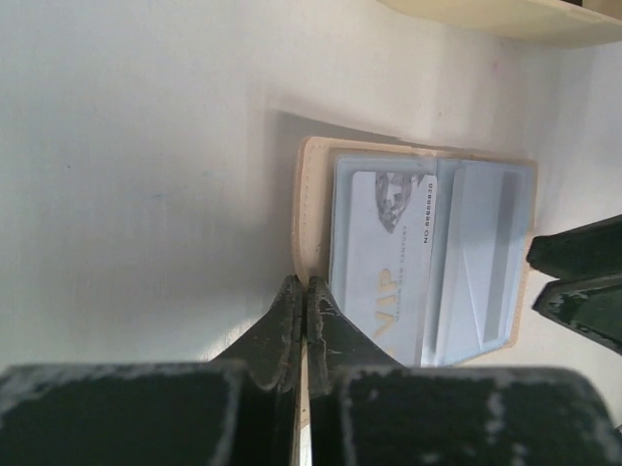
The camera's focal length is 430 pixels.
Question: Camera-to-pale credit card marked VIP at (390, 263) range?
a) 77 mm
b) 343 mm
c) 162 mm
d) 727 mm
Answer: c

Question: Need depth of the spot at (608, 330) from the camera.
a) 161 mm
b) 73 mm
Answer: a

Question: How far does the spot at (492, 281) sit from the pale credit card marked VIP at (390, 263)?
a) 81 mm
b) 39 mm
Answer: a

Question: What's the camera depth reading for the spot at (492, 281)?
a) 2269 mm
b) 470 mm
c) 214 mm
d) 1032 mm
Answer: c

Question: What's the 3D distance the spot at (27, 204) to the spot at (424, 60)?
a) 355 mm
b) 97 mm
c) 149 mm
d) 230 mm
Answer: c

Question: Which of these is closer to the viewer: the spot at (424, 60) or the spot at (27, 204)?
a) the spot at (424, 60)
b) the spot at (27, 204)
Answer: b

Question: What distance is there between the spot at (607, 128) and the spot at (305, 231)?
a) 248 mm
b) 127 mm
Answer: a

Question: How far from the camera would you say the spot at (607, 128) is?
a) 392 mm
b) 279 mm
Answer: b

